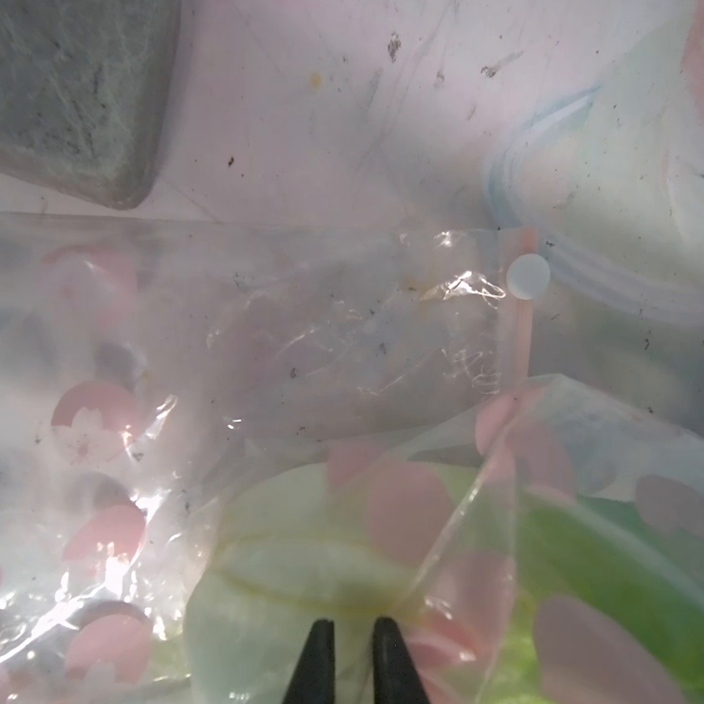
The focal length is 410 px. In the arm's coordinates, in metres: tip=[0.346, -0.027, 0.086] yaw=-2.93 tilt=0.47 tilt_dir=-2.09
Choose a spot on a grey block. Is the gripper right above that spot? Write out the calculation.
Grey block: at (26, 85)
Going straight down, the gripper lands at: (294, 502)
Error right in the picture ≈ -0.068 m
Error up in the picture ≈ 0.118 m
Picture right, in the arm's axes = (cos(yaw), sin(yaw)) = (cos(-2.93), sin(-2.93)) = (-0.978, -0.210)
Picture up, in the arm's axes = (-sin(yaw), cos(yaw)) = (0.210, -0.978)
Move = error right × picture right + error up × picture up = -0.068 × (-0.978, -0.210) + 0.118 × (0.210, -0.978) = (0.091, -0.101) m
New position = tip + move = (0.346, -0.027) + (0.091, -0.101) = (0.437, -0.128) m
Distance to move = √(0.091² + (-0.101)²) = 0.136 m
Lined up (within 0.02 m)? 0.136 ≥ 0.02, so no
